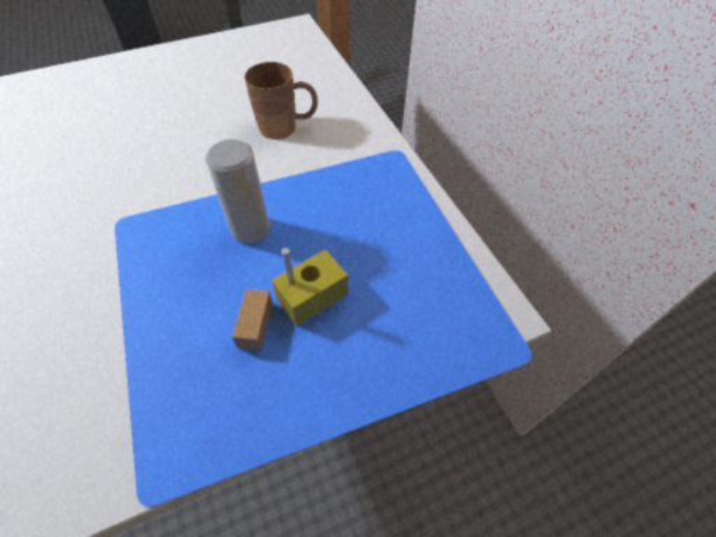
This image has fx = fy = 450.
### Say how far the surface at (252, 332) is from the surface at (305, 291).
2.9 inches

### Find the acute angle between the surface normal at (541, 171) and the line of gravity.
90°

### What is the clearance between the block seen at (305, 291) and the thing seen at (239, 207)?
3.5 inches

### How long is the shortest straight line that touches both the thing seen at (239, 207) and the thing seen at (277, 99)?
6.2 inches

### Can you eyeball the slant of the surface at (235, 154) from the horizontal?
0°

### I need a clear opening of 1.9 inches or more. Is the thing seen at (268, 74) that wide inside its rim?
yes

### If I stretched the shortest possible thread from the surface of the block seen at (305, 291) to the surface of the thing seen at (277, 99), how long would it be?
10.4 inches

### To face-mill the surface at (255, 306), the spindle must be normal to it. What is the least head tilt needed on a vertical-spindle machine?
0°

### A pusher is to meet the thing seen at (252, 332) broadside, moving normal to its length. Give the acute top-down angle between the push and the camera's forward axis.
84°

